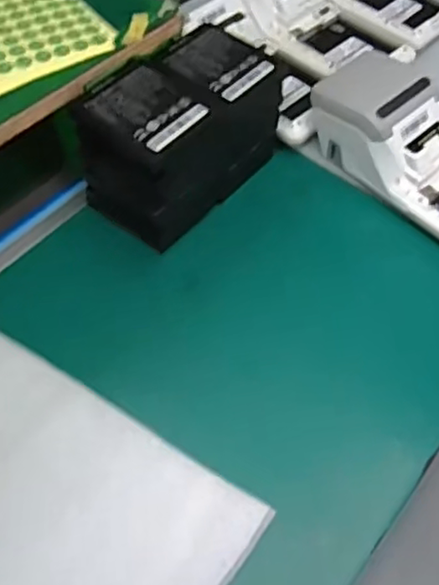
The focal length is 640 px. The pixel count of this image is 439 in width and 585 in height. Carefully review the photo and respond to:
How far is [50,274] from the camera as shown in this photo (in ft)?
1.520

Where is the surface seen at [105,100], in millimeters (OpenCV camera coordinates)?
(-69, -119, 401)

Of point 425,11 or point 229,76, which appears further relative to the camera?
point 425,11

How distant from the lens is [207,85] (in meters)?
0.425

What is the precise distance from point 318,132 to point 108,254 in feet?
0.605

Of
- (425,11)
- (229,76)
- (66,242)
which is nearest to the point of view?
(229,76)

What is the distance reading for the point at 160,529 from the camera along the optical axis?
0.359m

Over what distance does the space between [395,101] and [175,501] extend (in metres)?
0.306

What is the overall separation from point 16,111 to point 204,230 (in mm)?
154

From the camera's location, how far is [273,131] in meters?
0.478

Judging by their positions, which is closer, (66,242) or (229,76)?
(229,76)

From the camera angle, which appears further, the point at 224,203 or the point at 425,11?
the point at 425,11

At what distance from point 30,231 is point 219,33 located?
7.65 inches

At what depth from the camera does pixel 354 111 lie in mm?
443

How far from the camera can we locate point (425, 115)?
458 mm

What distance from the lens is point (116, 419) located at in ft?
1.283

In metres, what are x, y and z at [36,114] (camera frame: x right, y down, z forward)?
(-0.108, -0.107, 0.394)

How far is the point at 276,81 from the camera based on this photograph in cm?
44.5

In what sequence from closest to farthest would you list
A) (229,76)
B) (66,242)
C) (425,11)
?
1. (229,76)
2. (66,242)
3. (425,11)

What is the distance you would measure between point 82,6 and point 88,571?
0.347 meters

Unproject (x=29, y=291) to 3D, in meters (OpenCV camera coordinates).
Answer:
(-0.128, -0.002, 0.454)

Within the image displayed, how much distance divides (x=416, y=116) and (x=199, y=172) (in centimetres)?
16.6

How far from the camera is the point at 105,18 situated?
16.76 inches
